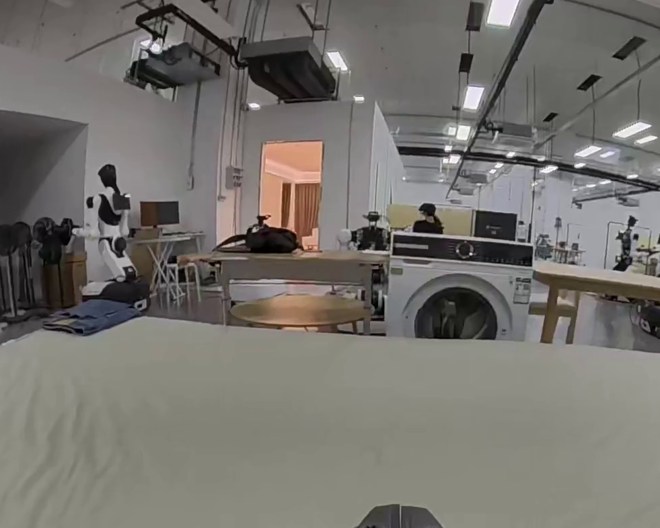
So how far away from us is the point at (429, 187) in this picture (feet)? 26.6 ft.
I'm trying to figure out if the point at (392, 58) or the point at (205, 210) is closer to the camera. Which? The point at (205, 210).
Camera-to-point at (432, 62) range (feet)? 25.2 ft.
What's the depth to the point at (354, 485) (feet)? 1.2 ft.
